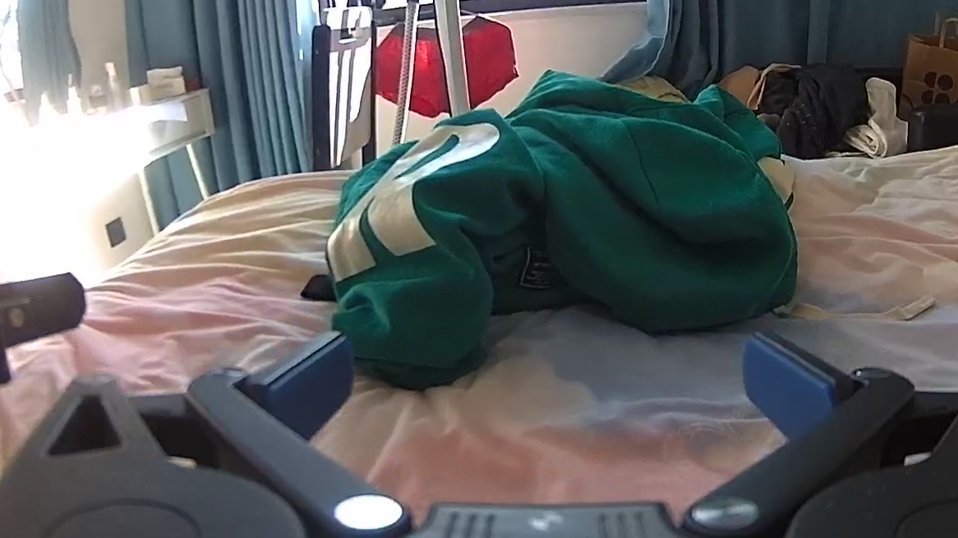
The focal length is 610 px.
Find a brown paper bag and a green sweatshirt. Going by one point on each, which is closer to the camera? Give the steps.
Brown paper bag: pixel (946, 70), depth ≈ 152.1 cm
Green sweatshirt: pixel (622, 200), depth ≈ 48.5 cm
Compare the depths: 48.5 < 152.1
Answer: green sweatshirt
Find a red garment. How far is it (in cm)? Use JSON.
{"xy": [490, 52], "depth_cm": 154.2}
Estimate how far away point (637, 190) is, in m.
0.48
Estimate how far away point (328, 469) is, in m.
0.07
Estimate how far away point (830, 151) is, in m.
1.35
